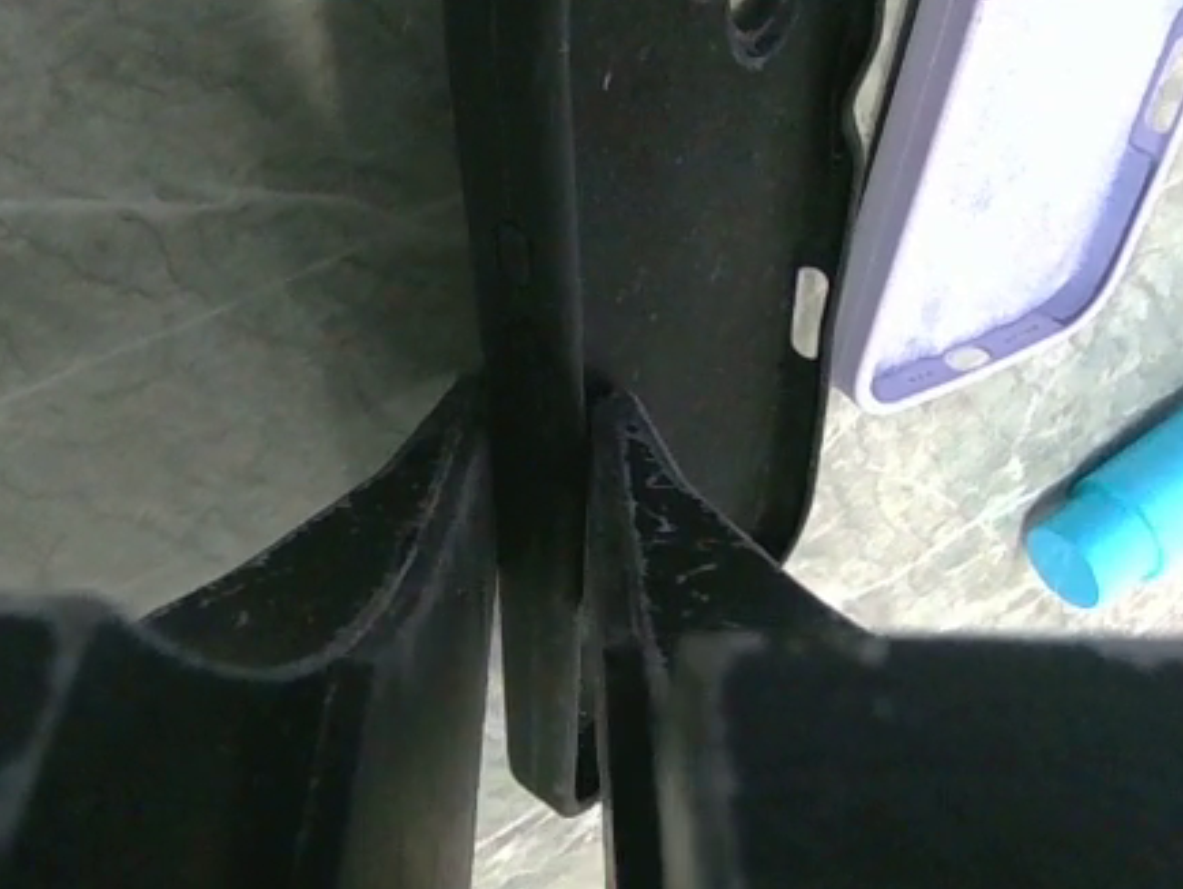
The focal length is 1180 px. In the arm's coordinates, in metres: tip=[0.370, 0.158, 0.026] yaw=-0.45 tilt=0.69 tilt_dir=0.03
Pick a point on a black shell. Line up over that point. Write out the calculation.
Black shell: at (685, 129)
Going straight down, the gripper lands at: (482, 344)
Gap right in the picture ≈ 0.025 m
Gap up in the picture ≈ 0.030 m
Picture right, in the arm's axes = (cos(yaw), sin(yaw)) = (cos(-0.45), sin(-0.45)) = (0.900, -0.435)
Picture up, in the arm's axes = (-sin(yaw), cos(yaw)) = (0.435, 0.900)
Move = gap right × picture right + gap up × picture up = 0.025 × (0.900, -0.435) + 0.030 × (0.435, 0.900) = (0.036, 0.016) m
Target = tip + move = (0.370, 0.158) + (0.036, 0.016) = (0.406, 0.174) m
Length of the move = √(0.036² + 0.016²) = 0.039 m
Lined up to begin with (within 0.02 m)? 0.039 ≥ 0.02, so no
